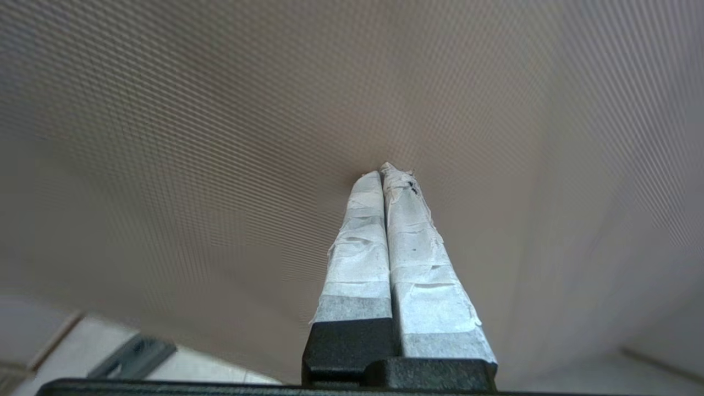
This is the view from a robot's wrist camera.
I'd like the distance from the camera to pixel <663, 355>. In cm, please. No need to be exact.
60
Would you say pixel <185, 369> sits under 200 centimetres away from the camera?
Yes
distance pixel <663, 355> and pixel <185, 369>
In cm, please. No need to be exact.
104
